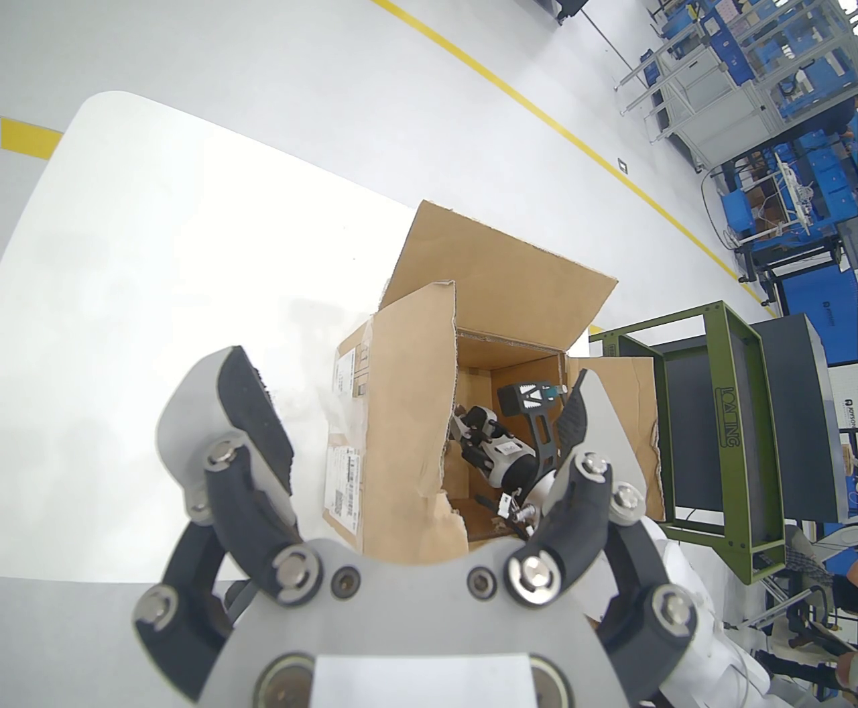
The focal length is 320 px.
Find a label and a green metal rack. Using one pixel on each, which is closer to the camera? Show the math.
Label: pixel (344, 460), depth ≈ 36.7 cm
Green metal rack: pixel (749, 542), depth ≈ 67.1 cm
Depths: 36.7 < 67.1
Closer: label
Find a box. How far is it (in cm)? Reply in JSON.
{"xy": [478, 310], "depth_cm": 37.5}
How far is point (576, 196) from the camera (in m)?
2.050
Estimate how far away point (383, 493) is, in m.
0.272
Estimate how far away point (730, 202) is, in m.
3.693
